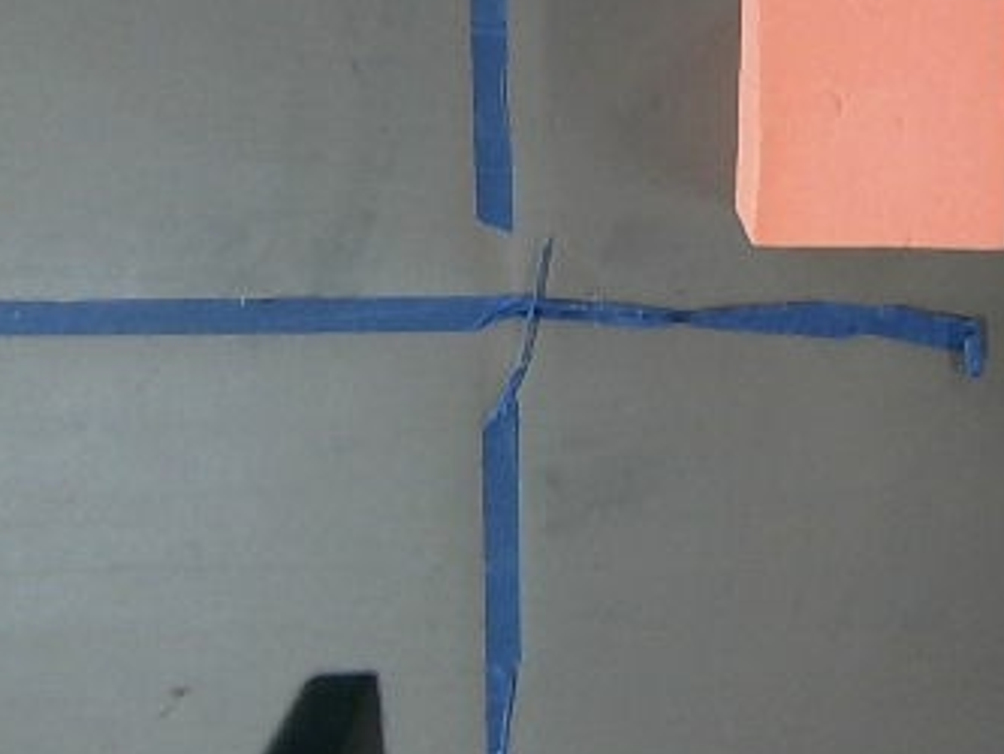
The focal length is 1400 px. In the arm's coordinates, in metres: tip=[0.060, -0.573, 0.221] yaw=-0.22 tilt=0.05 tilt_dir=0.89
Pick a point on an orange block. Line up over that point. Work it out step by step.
Orange block: at (875, 91)
Going straight down, the gripper lands at: (731, 351)
Error right in the picture ≈ 0.031 m
Error up in the picture ≈ 0.071 m
Picture right, in the arm's axes = (cos(yaw), sin(yaw)) = (cos(-0.22), sin(-0.22)) = (0.976, -0.218)
Picture up, in the arm's axes = (-sin(yaw), cos(yaw)) = (0.218, 0.976)
Move = error right × picture right + error up × picture up = 0.031 × (0.976, -0.218) + 0.071 × (0.218, 0.976) = (0.046, 0.063) m
Target = tip + move = (0.060, -0.573) + (0.046, 0.063) = (0.106, -0.510) m
Distance to move = √(0.046² + 0.063²) = 0.078 m
Lined up already (within 0.02 m)? 0.078 ≥ 0.02, so no
